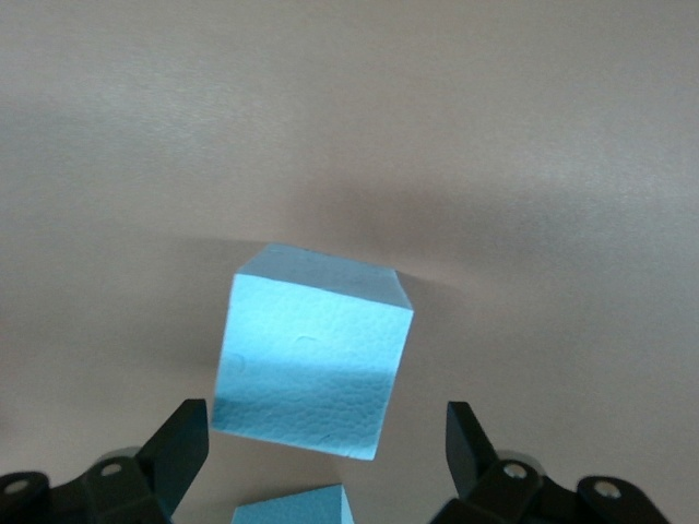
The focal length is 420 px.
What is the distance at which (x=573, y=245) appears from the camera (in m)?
0.20

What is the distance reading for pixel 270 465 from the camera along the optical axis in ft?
0.73

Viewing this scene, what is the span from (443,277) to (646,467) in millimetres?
156

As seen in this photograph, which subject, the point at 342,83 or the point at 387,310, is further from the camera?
the point at 342,83

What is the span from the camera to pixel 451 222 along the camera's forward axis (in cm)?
19.4

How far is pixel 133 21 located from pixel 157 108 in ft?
0.11

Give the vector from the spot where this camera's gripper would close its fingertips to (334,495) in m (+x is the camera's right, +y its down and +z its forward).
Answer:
(0.001, 0.057, 0.055)

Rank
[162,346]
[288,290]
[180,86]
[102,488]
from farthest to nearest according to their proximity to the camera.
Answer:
[162,346]
[180,86]
[288,290]
[102,488]

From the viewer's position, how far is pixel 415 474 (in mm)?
225

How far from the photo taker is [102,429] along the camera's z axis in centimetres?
21.7

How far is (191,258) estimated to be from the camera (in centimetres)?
19.7

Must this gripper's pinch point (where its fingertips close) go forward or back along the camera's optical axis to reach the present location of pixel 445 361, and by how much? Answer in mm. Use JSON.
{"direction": "forward", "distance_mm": 46}

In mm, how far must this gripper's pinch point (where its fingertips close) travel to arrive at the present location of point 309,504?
80

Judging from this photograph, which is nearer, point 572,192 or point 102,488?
point 102,488

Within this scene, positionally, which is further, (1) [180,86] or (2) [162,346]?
(2) [162,346]

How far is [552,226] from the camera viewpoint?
0.20 meters

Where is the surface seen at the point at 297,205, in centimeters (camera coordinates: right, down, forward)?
(-2.5, -2.8, 19.2)

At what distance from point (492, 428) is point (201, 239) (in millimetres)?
173

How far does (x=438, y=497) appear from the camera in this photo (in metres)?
0.23

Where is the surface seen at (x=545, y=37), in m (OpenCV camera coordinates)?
(0.081, -0.097, 0.177)

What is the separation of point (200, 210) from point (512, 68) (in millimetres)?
150

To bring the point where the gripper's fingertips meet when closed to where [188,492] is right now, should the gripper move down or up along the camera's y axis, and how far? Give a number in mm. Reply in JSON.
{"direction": "down", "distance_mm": 59}

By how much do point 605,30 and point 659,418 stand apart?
19.2 cm

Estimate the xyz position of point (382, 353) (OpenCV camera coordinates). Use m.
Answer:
(0.010, 0.029, 0.144)

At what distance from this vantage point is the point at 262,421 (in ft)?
0.49

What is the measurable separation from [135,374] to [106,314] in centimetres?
3.3

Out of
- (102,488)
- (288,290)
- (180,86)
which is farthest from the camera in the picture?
(180,86)
